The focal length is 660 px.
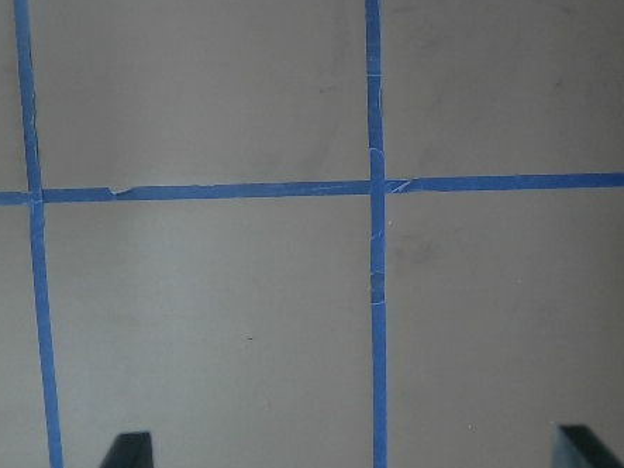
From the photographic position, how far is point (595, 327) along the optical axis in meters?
0.471

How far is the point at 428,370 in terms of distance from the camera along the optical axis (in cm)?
48.0

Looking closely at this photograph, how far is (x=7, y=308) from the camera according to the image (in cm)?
48.3

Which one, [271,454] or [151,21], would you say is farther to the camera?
[271,454]

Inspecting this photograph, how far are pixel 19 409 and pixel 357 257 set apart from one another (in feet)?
0.920

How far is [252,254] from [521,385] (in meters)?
0.216

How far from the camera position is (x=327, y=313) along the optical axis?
1.560ft

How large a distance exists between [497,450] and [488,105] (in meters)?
0.251

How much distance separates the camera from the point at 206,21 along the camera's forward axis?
0.441m

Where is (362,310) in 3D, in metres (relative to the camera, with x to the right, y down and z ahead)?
(0.036, 0.055, 0.474)

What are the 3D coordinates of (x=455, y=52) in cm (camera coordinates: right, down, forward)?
(9.7, -12.2, 44.0)

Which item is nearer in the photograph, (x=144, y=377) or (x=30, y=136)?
(x=30, y=136)

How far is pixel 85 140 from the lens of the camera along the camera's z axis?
0.458 meters

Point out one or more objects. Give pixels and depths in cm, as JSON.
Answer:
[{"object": "blue tape lines", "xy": [375, 186], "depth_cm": 45.8}]

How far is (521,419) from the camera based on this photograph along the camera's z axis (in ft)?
1.591

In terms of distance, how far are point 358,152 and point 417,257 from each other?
8.5 centimetres

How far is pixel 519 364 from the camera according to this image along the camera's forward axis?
0.477 metres
